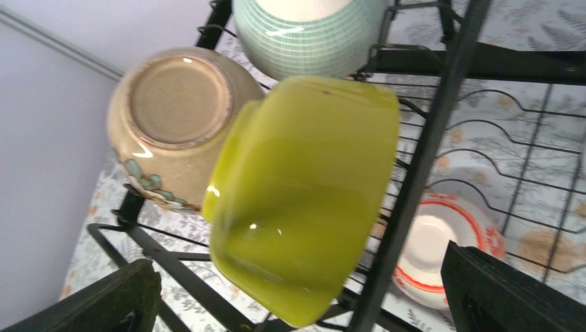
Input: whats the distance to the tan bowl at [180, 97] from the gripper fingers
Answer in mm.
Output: 122
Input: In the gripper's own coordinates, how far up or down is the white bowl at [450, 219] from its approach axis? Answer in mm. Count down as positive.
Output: 77
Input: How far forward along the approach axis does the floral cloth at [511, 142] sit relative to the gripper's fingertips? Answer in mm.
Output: 229
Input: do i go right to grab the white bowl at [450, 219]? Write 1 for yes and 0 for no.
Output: 1
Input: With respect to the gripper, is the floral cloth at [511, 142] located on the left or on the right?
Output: right
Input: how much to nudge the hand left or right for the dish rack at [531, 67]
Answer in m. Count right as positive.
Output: 0.228
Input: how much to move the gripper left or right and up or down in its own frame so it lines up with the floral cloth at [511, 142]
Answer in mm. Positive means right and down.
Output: (223, 37)
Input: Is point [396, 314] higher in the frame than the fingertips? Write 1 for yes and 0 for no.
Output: 0
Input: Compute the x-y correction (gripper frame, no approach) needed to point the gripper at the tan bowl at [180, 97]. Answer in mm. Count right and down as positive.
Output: (-69, -36)
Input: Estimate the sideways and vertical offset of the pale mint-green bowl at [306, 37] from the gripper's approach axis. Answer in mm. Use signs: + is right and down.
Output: (2, -66)
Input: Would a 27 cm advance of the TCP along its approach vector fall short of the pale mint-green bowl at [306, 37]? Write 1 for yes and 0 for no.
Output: 0
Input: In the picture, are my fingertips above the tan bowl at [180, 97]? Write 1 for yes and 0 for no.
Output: 0
